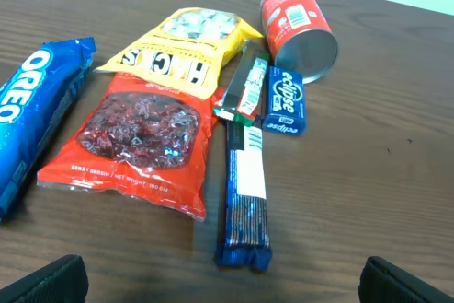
Input: How far ahead of the fingertips is the blue Eclipse gum pack at (285,121), measured along the gripper's pointing direction? I need it in cm. A rough figure will do.
Output: 20
Input: Compute the lateral displacement of the yellow packet at (176,56) from the center of the fingertips. I need it in cm. A rough figure will do. Positive means right.
Output: -4
Input: In the wrist-mounted camera's frame, is an up or a down shift needed to point at the yellow packet at (176,56)?
Output: up
Input: For the next grasp on the blue Eclipse gum pack at (285,121), shift left or shift right?
Output: right
Input: How far ahead, along the approach direction, is the yellow packet at (176,56) from the gripper fingers? I need it in cm. A rough figure will do.
Output: 22
